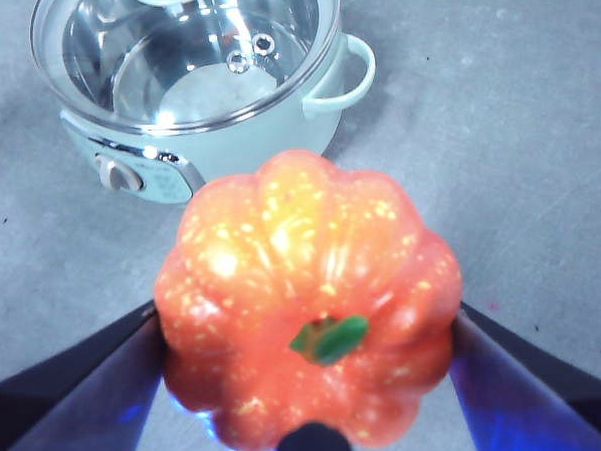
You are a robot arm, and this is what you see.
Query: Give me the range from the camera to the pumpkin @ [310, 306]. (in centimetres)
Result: 9.6 centimetres
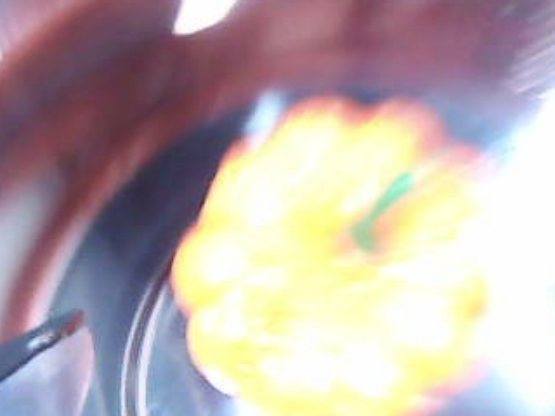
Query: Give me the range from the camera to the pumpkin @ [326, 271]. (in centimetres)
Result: 17.4 centimetres
